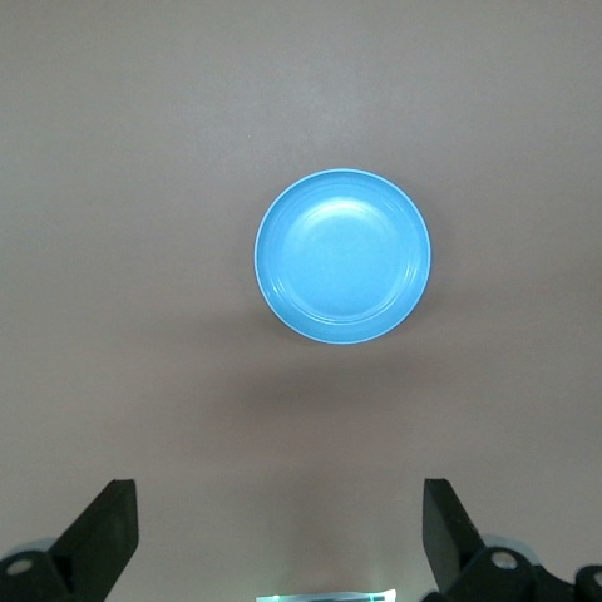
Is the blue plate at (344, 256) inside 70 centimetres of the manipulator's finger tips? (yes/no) yes
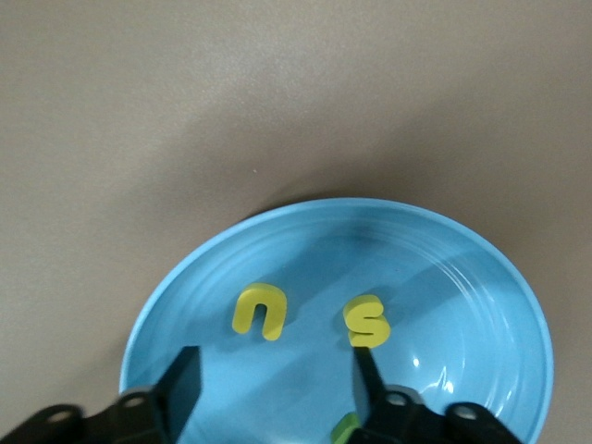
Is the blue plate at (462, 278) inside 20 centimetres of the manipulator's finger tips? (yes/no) yes
